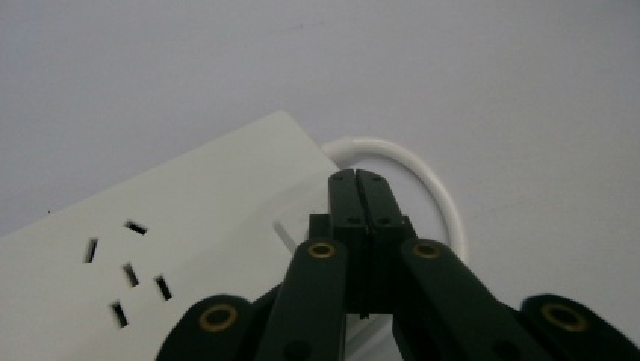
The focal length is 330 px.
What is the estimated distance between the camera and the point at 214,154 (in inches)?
4.89

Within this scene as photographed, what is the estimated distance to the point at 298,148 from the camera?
12.9 cm

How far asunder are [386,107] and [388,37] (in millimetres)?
65

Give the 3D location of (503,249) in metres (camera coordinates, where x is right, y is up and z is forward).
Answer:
(0.077, -0.029, 0.138)

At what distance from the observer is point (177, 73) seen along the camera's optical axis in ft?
0.597

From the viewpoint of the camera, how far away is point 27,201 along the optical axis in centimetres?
13.5

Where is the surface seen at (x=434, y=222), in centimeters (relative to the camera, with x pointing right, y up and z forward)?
(4.9, -1.8, 14.1)

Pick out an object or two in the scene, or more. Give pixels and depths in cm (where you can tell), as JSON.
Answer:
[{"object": "power strip", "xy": [174, 225], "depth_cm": 10.8}, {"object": "cable", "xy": [428, 178]}]

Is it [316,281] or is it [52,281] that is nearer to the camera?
[316,281]

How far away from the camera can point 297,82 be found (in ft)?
0.605

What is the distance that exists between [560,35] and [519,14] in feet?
0.106

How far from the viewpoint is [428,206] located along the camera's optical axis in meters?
0.145

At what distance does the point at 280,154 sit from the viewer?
0.415 ft

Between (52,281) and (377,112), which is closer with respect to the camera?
(52,281)

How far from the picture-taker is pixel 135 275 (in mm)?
99

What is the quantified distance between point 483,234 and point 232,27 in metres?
0.187

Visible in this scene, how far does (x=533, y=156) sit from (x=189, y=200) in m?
0.164

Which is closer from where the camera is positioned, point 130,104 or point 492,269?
point 492,269
